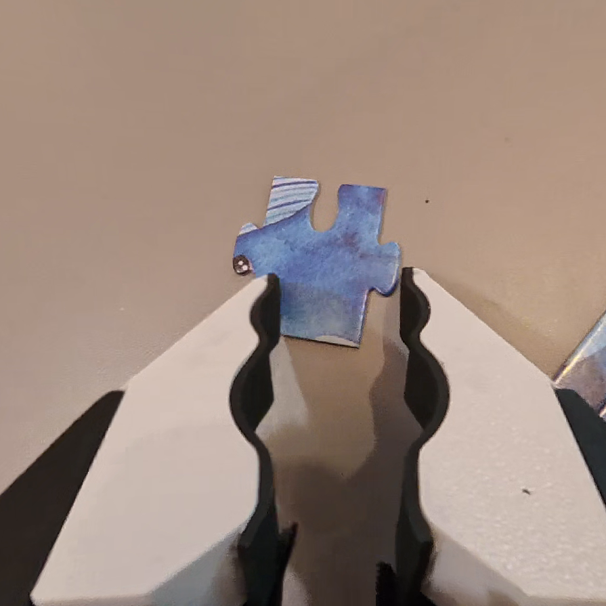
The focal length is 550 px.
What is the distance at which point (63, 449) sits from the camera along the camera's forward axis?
8.3 cm

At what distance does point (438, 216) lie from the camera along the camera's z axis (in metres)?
0.155

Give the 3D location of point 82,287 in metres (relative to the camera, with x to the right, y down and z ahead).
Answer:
(-0.066, -0.004, 0.172)

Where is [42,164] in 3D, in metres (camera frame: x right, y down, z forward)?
(-0.082, -0.043, 0.183)

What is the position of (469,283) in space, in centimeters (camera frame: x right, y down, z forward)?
(4.7, -0.5, 14.9)

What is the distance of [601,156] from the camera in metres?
0.149

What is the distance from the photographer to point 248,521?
7.0cm

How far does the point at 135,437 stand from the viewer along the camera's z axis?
0.279 feet

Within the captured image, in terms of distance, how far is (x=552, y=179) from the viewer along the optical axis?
0.150 metres

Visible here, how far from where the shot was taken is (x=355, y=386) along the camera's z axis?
0.490ft

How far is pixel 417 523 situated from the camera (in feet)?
0.225

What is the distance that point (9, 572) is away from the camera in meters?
0.066
